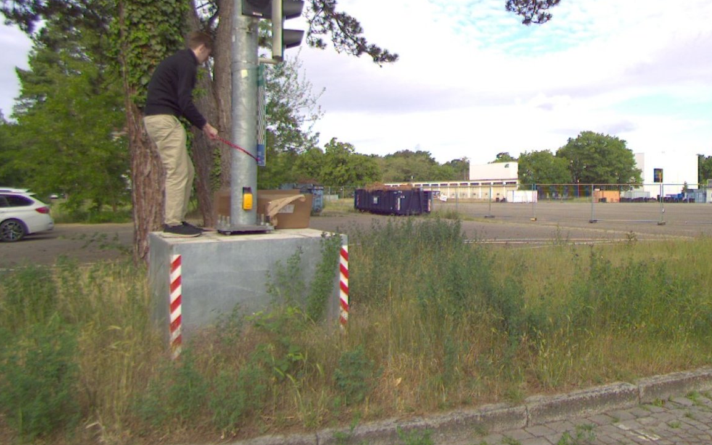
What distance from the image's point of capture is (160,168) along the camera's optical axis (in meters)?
5.27

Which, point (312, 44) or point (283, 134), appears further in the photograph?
point (283, 134)

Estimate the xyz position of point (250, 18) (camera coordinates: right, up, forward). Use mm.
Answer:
(-894, 1708, 5386)

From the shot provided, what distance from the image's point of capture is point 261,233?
17.5 feet

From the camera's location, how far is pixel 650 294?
18.2 ft

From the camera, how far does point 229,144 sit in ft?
18.1

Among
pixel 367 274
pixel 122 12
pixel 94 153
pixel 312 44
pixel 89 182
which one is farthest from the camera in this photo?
pixel 89 182

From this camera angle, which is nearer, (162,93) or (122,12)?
(162,93)

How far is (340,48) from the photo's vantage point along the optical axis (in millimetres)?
14657

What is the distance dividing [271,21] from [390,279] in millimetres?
2835

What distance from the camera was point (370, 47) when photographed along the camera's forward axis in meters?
15.0

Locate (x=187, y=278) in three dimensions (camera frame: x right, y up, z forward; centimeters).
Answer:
(-123, -39, 481)

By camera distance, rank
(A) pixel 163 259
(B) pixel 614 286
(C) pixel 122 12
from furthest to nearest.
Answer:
(C) pixel 122 12 > (B) pixel 614 286 > (A) pixel 163 259

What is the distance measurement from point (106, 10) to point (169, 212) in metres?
4.12

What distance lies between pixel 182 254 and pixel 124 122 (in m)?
3.93

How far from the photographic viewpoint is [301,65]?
32753 mm

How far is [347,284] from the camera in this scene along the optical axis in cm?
707

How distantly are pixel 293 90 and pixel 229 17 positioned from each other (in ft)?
92.1

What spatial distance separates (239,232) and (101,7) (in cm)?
427

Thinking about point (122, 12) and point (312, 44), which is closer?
point (122, 12)

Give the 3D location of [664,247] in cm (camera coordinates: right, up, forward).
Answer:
(603, -49, 1117)

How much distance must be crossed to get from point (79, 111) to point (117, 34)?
850 inches

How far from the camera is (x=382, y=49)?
1490cm
